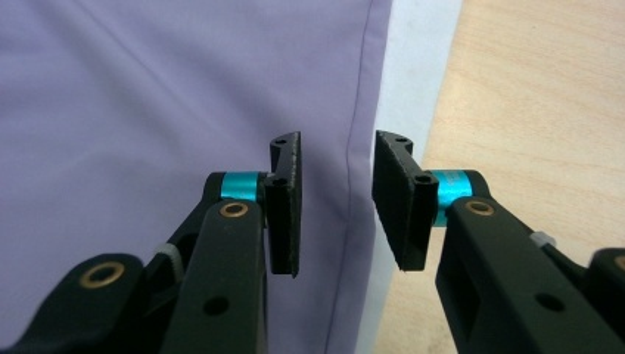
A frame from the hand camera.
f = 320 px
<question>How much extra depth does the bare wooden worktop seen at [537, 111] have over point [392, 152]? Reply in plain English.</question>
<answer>Along the optical axis, the bare wooden worktop seen at [537, 111] is offset behind point [392, 152] by 7.2 cm.</answer>
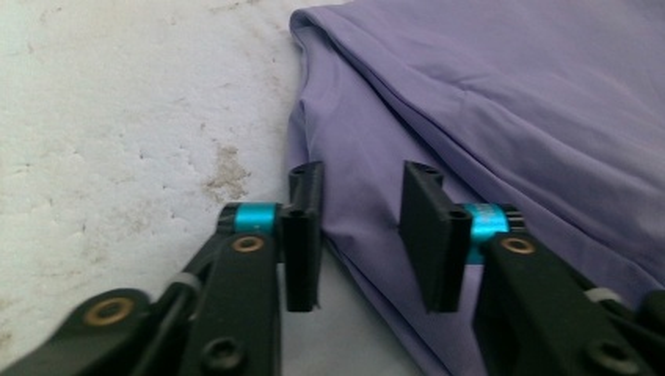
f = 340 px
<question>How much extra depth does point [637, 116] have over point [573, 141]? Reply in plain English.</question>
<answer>Along the optical axis, point [637, 116] is offset behind point [573, 141] by 2.5 cm.</answer>
